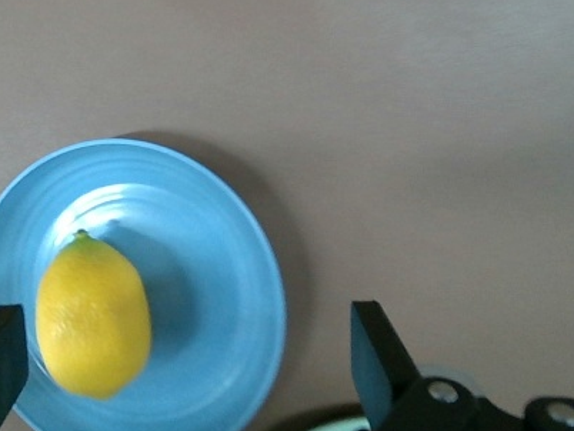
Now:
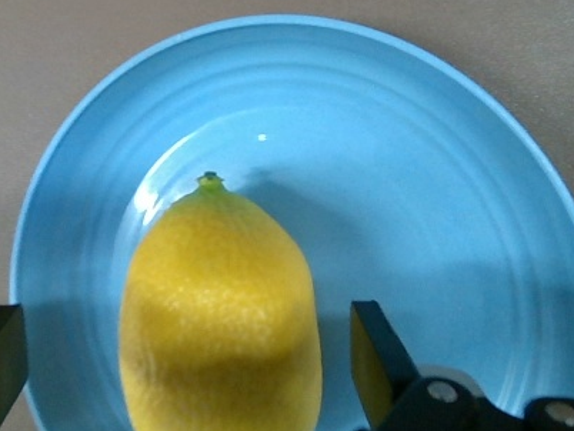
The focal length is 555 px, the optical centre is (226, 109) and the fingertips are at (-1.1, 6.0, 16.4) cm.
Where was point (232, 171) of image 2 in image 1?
[98, 222]
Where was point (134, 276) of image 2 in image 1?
[41, 288]
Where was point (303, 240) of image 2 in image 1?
[136, 258]
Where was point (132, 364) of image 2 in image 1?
[44, 330]
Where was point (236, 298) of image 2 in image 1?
[92, 300]
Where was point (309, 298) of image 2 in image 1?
[137, 292]
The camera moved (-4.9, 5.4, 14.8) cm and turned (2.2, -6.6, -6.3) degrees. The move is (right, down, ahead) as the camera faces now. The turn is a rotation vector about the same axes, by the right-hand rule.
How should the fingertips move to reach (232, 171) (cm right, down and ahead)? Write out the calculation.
Match in image 1: (98, 222)
Lens distortion: small
Corrected for the turn = (98, 222) rotated by (-2.2, 6.6, 6.3) degrees = (150, 231)
Shift in x = 150 − 232 = -82 px
Pixels from centre = 150 − 226 = -76 px
Depth = (focal length × move right − pixels from centre × move ahead) / shift = (555 × (-4.9) − (-76) × 14.8) / (-82) = (-2719.5 − (-1124.8)) / (-82) = -1594.7 / (-82) = 19.4 cm
Right of the camera = (x − centre x) × depth / focal length = (232 − 226) × 19.4 / 555 = 0.2 cm
Down from the camera = (y − centre y) × depth / focal length = (171 − 109) × 19.4 / 555 = 2.2 cm
Offset = (right, down, depth) − fingertips = (0.2, 2.2, 19.4) − (-1.1, 6.0, 16.4) = (1.3, -3.8, 3.0) cm
Between the fingers? no
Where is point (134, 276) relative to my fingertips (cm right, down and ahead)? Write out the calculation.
Match in image 1: (41, 288)
Lens distortion: small
Corrected for the turn = (41, 288) rotated by (-2.2, 6.6, 6.3) degrees = (89, 288)
Shift in x = 89 − 134 = -45 px
Pixels from centre = 89 − 226 = -137 px
Depth = (focal length × move right − pixels from centre × move ahead) / shift = (555 × (-4.9) − (-137) × 14.8) / (-45) = (-2719.5 − (-2027.6)) / (-45) = -691.9 / (-45) = 15.4 cm
Right of the camera = (x − centre x) × depth / focal length = (134 − 226) × 15.4 / 555 = -2.6 cm
Down from the camera = (y − centre y) × depth / focal length = (276 − 109) × 15.4 / 555 = 4.6 cm
Offset = (right, down, depth) − fingertips = (-2.6, 4.6, 15.4) − (-1.1, 6.0, 16.4) = (-1.5, -1.4, -1.0) cm
Between the fingers? maybe
